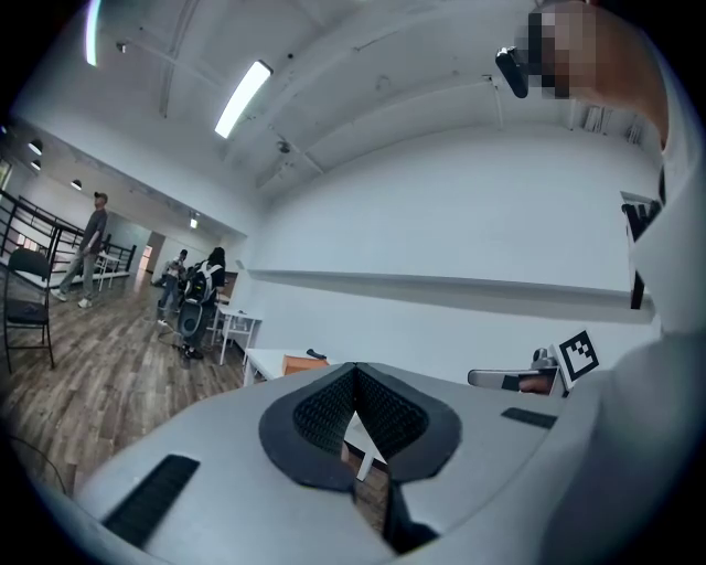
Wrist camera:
Given point (299, 176) and point (456, 342), the farther one from the lens is point (299, 176).
Point (225, 198) and point (456, 342) sit about three hundred eighty centimetres from each other.
Point (493, 349) is at a depth of seventy-eight centimetres.
As far as I can tell, point (236, 376) is one hundred sixty-six centimetres from the camera.
In camera coordinates, point (225, 198) has a depth of two hundred thirty-six centimetres.
As far as I can tell, point (258, 196) is two hundred eighty-seven centimetres from the camera.
